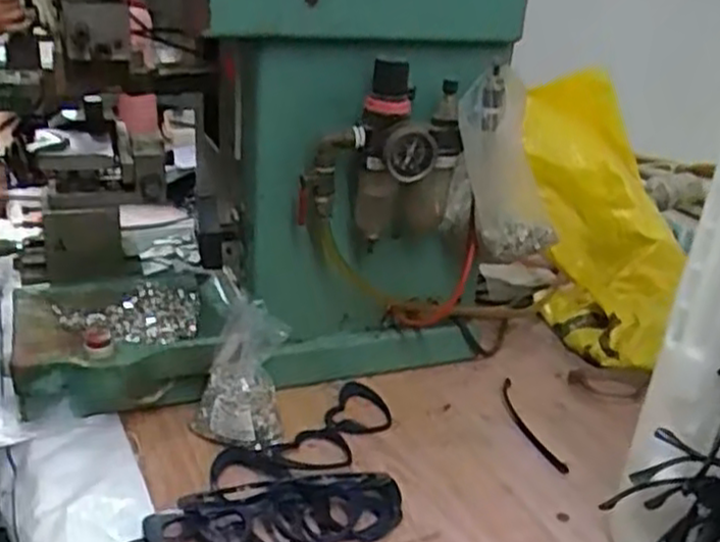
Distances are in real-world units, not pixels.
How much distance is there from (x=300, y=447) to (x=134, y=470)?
0.129 metres

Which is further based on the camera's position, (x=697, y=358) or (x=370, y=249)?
(x=370, y=249)

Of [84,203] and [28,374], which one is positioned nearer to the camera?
[28,374]

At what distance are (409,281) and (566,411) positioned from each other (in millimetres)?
186

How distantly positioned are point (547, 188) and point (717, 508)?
0.451 meters

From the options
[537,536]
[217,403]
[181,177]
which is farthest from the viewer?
[181,177]

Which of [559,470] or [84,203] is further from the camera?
[84,203]

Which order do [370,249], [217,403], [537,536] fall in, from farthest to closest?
[370,249]
[217,403]
[537,536]

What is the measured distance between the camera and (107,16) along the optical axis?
0.700m

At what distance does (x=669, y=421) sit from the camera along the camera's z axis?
48.2cm

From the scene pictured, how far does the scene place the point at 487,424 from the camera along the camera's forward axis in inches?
26.52

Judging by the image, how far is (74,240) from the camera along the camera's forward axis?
0.803m

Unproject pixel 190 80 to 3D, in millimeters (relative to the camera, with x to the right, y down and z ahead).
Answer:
(-167, -187, 755)

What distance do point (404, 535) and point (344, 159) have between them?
0.284 metres

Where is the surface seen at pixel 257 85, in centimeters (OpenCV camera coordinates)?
(-7.8, -14.1, 58.6)

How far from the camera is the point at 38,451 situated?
599 millimetres

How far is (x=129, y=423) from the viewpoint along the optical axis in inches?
25.39

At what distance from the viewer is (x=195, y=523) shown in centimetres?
51.9

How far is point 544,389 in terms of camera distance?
2.378 feet

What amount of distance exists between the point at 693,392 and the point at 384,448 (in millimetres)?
253

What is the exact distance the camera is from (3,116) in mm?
1527

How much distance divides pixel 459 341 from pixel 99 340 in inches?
13.32

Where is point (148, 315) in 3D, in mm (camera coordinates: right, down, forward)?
(-190, 40, 689)
